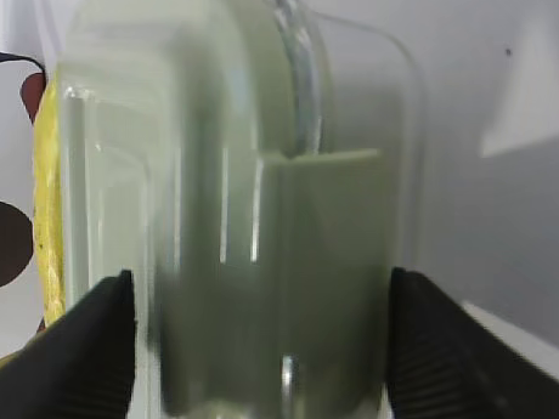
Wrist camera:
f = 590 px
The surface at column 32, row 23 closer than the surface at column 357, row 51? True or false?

false

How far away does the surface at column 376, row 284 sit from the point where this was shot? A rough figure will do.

It's 11 cm away.

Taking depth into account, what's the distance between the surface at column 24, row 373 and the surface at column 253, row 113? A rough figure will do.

About 5 cm, straight-line.

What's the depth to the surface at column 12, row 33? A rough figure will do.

Maybe 47 cm.

